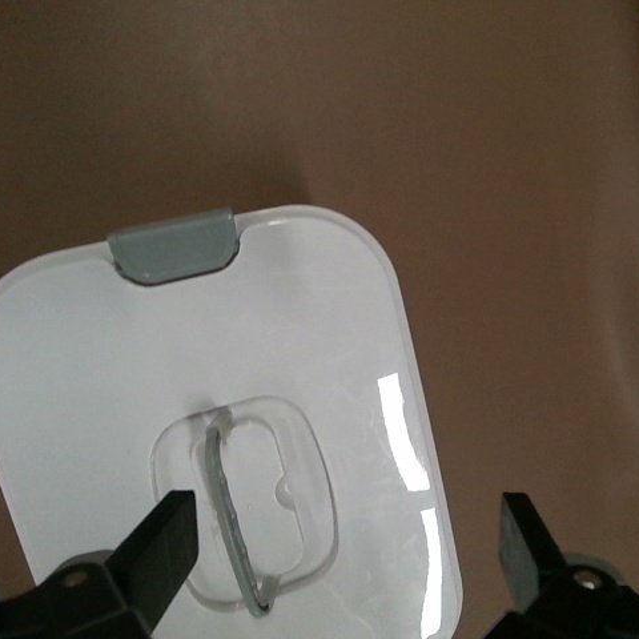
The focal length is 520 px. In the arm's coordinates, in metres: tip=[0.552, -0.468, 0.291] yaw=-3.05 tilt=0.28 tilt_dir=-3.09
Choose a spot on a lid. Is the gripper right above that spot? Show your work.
Lid: at (253, 385)
Spot straight below the gripper: (295, 409)
Offset right in the picture: about -0.023 m
Offset up in the picture: about 0.016 m
Picture right, in the arm's axes = (cos(yaw), sin(yaw)) = (cos(-3.05), sin(-3.05)) = (-0.996, -0.091)
Picture up, in the arm's axes = (-sin(yaw), cos(yaw)) = (0.091, -0.996)
Move = offset right * picture right + offset up * picture up = -0.023 * (-0.996, -0.091) + 0.016 * (0.091, -0.996) = (0.024, -0.014) m
Goal = tip + move = (0.552, -0.468) + (0.024, -0.014) = (0.576, -0.482) m
Length of the move = sqrt(0.024^2 + (-0.014)^2) = 0.028 m
Lined up (within 0.02 m)? 0.028 >= 0.02, so no
